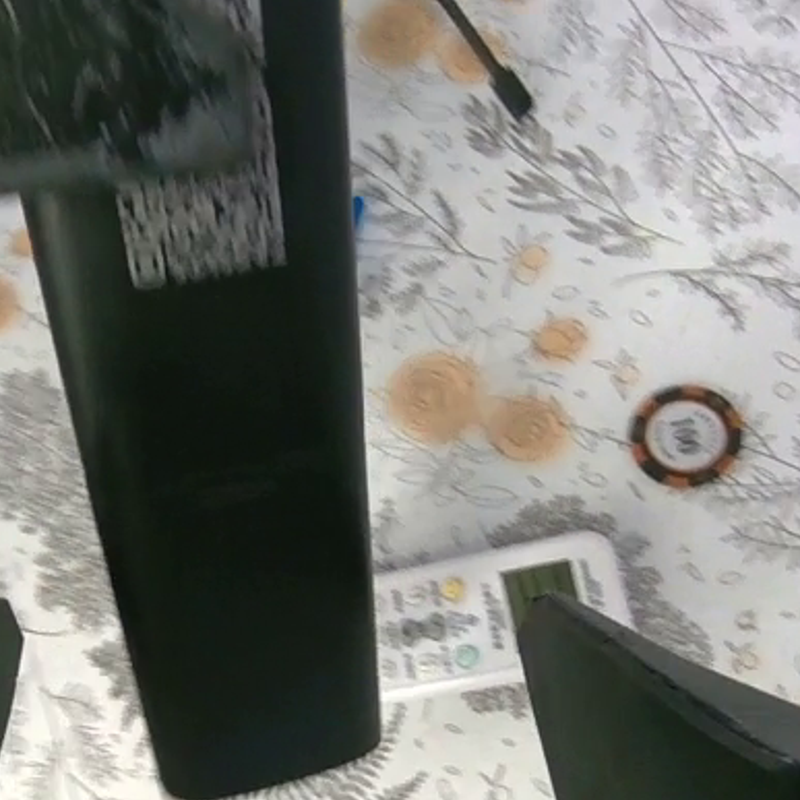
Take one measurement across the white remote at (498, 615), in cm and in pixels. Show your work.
Physical size ≈ 4.8 cm
Opposite edges: (485, 551), (512, 681)
Size in pixels = √((512 − 485)² + (681 − 551)²) = 133 px
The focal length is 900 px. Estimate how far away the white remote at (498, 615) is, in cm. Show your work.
Distance from the camera = focal length × physical size ÷ size in pixels = 900 × 4.8 ÷ 133 = 32.5 cm
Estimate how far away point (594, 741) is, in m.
0.117
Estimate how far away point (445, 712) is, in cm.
34.6
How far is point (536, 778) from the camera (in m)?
0.331
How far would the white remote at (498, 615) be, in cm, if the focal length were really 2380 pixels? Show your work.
Distance from the camera = focal length × physical size ÷ size in pixels = 2380 × 4.8 ÷ 133 = 85.9 cm
